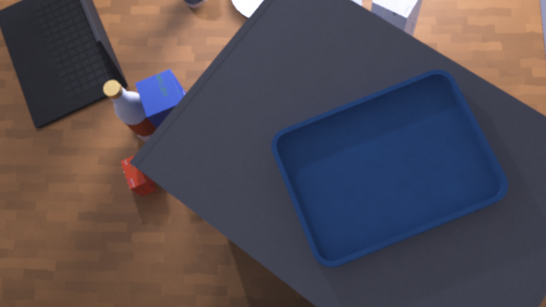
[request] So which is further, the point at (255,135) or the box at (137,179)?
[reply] the box at (137,179)
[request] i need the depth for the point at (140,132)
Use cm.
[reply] 118.0 cm
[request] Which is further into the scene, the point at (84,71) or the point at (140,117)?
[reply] the point at (84,71)
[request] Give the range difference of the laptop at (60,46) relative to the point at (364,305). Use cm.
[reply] 76.5 cm
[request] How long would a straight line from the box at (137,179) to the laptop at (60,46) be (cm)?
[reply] 40.6 cm
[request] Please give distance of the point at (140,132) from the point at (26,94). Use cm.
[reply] 31.7 cm
